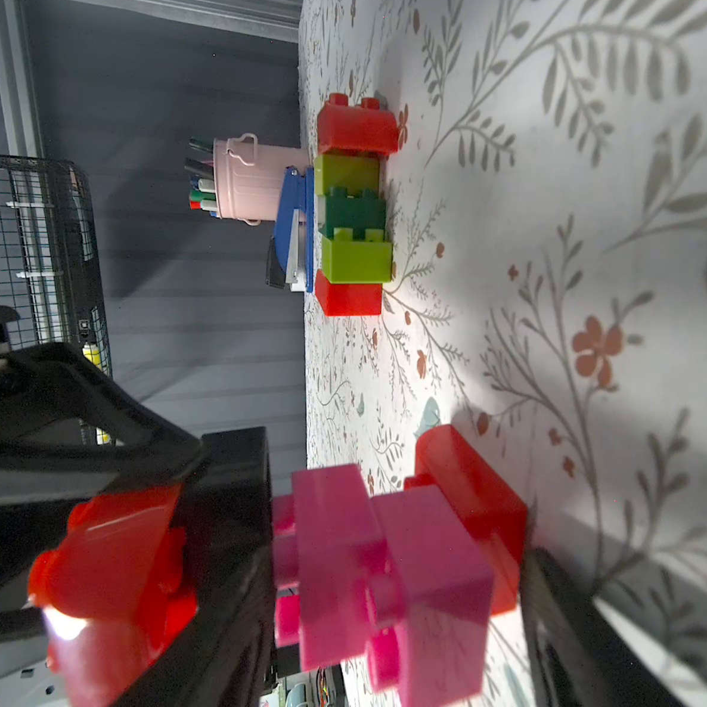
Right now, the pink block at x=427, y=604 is 0.7 inches from the gripper tips.
